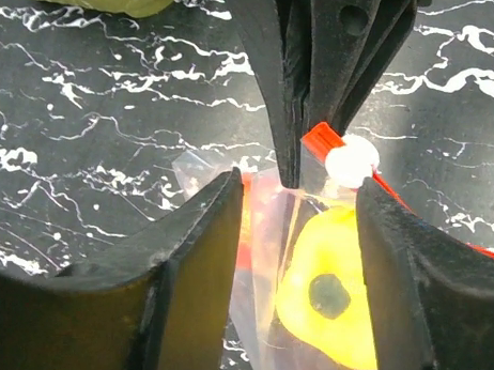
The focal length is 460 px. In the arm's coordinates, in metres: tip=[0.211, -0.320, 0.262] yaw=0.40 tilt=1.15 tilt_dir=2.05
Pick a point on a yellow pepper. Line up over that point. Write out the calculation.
Yellow pepper: at (322, 294)
Where the gripper would land: (358, 228)
Gap right in the image ≈ -0.002 m
Gap up in the image ≈ -0.039 m
Image right, in the arm's axes = (cos(yaw), sin(yaw)) = (cos(0.40), sin(0.40)) = (0.921, 0.389)
Image up, in the arm's axes = (-sin(yaw), cos(yaw)) = (-0.389, 0.921)
Move = gap right × image right + gap up × image up = -0.002 × (0.921, 0.389) + (-0.039) × (-0.389, 0.921) = (0.013, -0.037) m
Target = tip + move = (0.211, -0.320) + (0.013, -0.037) = (0.224, -0.357) m
Length of the move = √(0.013² + (-0.037)²) = 0.039 m
Lined up already (within 0.02 m)? 0.039 ≥ 0.02, so no
